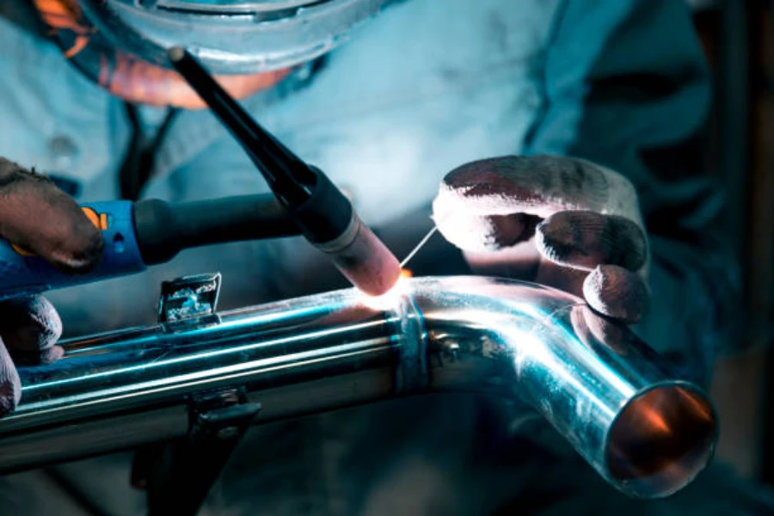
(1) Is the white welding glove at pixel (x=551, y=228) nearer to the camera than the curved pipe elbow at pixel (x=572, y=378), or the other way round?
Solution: Looks like the curved pipe elbow.
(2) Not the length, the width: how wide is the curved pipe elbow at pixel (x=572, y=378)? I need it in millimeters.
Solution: About 49 mm across.
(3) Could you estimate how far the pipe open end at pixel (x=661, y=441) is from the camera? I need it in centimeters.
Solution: Close to 44.2 cm.
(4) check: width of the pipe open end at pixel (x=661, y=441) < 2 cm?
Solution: Nope.
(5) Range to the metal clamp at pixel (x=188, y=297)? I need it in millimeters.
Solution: I'd say 478 mm.
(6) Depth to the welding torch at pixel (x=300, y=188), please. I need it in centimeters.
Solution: 43.7 cm from the camera.
